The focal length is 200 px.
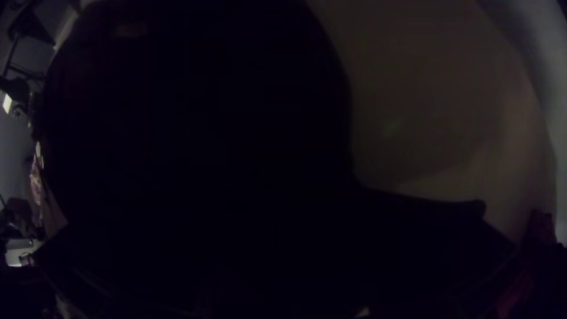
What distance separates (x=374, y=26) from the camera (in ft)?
0.40

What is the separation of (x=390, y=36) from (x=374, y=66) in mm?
30

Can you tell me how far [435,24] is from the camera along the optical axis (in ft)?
0.37

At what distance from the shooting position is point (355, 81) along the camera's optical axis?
0.395ft

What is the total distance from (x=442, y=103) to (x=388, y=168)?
6.3cm

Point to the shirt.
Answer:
(195, 119)

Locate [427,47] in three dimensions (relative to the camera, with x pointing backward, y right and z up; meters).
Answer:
(-0.114, 0.109, 0.066)

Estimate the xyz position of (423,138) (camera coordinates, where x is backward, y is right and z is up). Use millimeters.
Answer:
(-109, 91, -2)

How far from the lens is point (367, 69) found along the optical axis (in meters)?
0.12

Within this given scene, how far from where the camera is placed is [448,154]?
0.344 ft

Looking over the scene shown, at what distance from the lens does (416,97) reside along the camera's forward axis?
0.11 meters

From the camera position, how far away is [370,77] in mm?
119

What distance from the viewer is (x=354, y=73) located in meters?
0.12

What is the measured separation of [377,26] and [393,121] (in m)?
0.07
